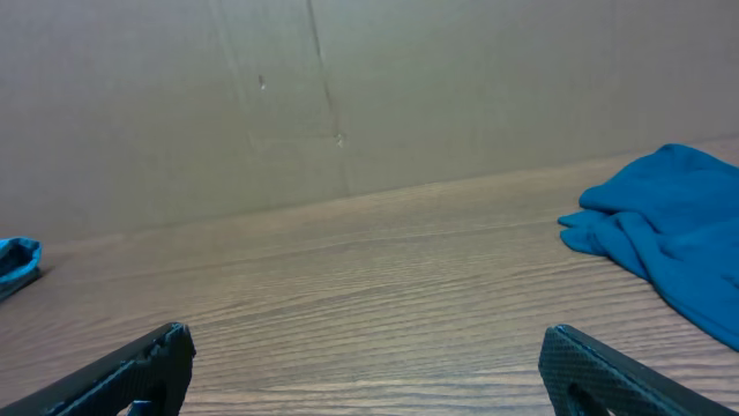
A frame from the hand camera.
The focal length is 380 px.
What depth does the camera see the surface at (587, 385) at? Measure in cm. 7.7cm.
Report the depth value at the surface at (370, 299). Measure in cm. 39.5cm.
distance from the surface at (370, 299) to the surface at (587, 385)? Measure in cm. 32.7cm.
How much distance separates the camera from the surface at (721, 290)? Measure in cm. 29.1cm.
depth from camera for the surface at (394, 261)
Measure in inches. 17.6in.
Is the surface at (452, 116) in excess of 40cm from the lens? Yes.
